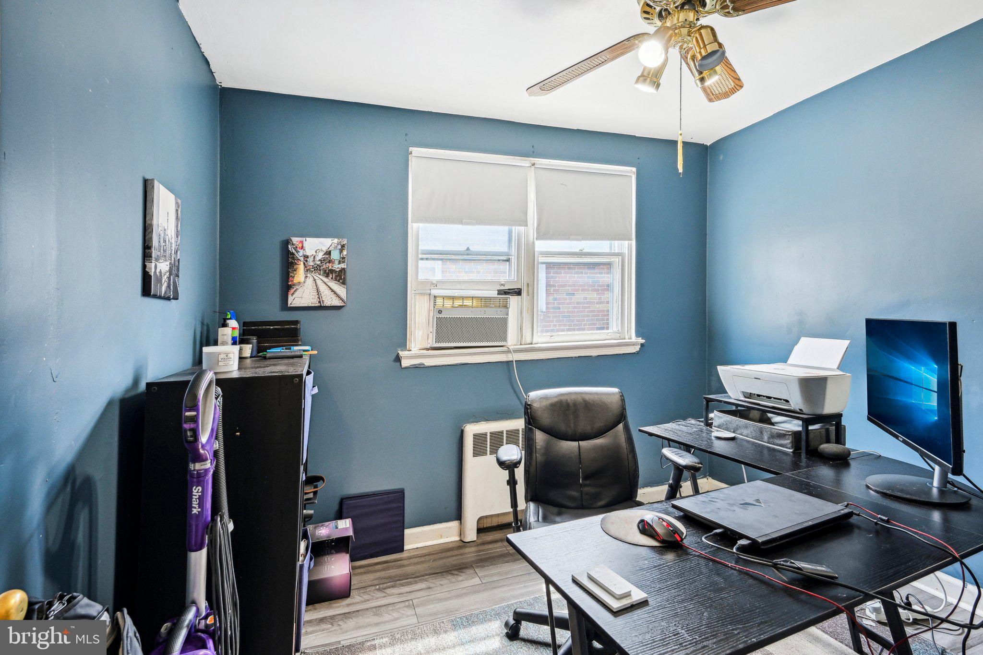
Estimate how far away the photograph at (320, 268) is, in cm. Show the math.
Edges: (317, 237), (317, 307)
Actual size: about 35.8 cm
Size in the image = 307 - 237 = 70 px
Focal length: about 440 px
Depth = focal length * actual size / size in the image = 440 * 35.8 / 70 = 225.0 cm
